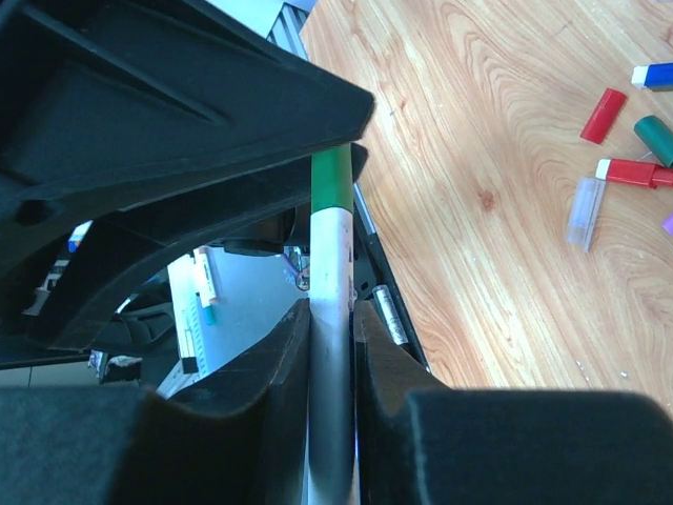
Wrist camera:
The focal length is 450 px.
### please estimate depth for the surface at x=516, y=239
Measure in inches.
Close to 12.1 in.

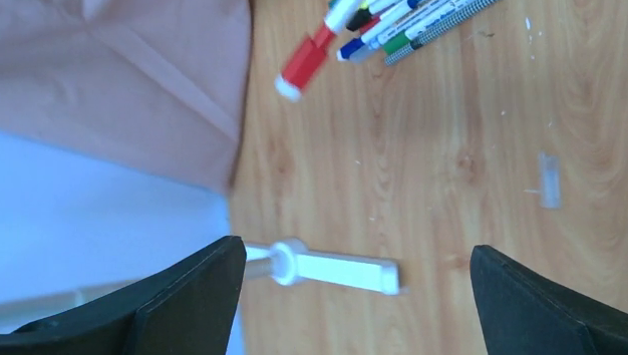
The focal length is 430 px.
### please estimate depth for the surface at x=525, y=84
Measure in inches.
Close to 13.1 in.

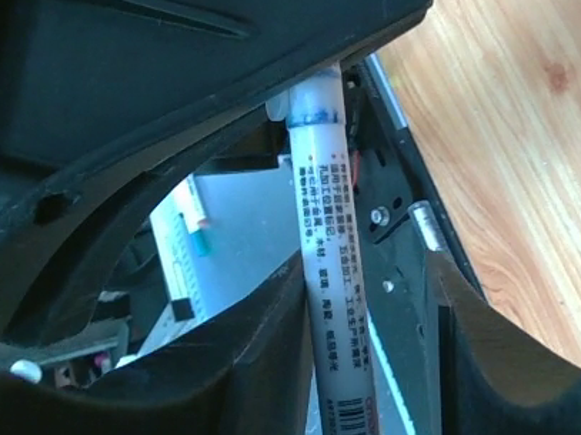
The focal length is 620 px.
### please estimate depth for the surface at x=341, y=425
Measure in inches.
Close to 4.9 in.

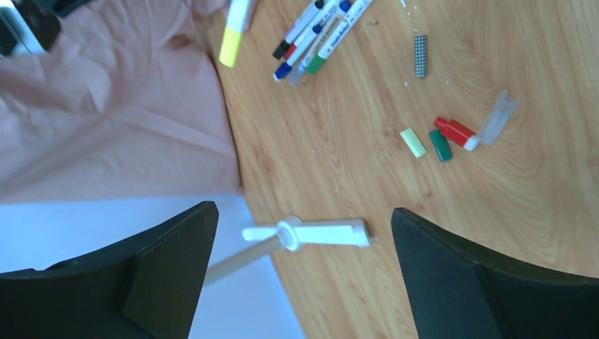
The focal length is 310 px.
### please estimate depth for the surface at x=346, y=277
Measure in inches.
Close to 19.3 in.

